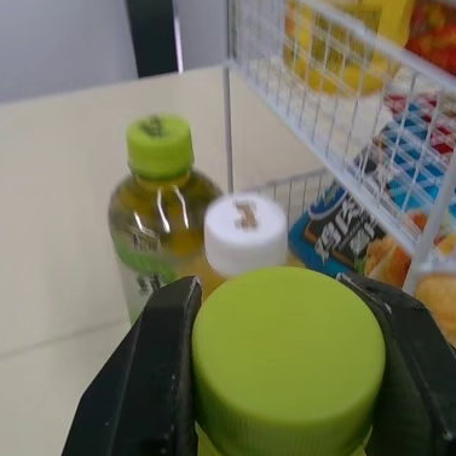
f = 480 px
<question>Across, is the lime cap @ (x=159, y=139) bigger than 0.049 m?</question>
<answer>nope</answer>
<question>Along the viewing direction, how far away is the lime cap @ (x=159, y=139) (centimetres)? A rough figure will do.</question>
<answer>About 21 cm from the camera.</answer>
